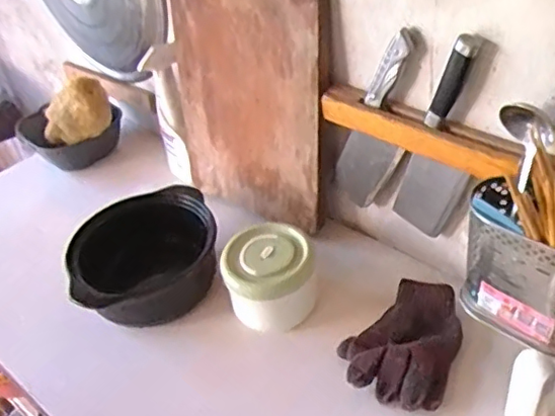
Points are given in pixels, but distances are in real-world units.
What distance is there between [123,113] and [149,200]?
1.091 feet

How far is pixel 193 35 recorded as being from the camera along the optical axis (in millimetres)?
932

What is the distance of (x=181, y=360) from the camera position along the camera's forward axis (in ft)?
2.878

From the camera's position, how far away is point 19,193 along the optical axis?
118.6 centimetres

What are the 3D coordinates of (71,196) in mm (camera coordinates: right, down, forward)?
(-393, -22, 1184)

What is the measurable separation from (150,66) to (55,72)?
2.066 ft

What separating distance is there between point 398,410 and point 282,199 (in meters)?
0.389

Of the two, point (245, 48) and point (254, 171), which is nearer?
point (245, 48)

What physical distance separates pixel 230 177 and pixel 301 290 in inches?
10.98

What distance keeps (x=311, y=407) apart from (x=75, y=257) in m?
0.420

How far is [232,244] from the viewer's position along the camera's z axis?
852 mm

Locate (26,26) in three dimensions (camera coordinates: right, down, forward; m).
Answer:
(-0.562, -0.410, 1.385)

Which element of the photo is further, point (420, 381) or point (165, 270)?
point (165, 270)

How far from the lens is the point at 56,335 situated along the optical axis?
45.96 inches

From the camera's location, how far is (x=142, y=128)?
1.235 meters

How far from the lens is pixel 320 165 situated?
0.901 meters

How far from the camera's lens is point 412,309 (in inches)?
31.95

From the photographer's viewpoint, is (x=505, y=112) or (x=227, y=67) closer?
(x=505, y=112)

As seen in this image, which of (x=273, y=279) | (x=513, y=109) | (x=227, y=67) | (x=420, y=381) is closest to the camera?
(x=513, y=109)

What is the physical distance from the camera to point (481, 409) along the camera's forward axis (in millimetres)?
713

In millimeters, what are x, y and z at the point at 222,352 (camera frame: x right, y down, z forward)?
(-75, 201, 856)

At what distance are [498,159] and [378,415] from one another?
33.6 centimetres

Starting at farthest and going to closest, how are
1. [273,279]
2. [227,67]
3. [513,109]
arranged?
[227,67]
[273,279]
[513,109]
